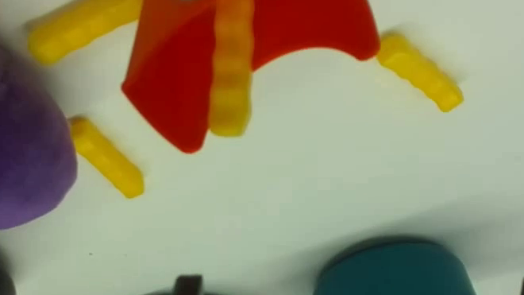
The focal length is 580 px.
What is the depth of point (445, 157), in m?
0.329
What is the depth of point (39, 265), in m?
0.376
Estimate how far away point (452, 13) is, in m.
0.252
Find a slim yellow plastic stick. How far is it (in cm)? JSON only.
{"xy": [236, 5], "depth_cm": 18.7}
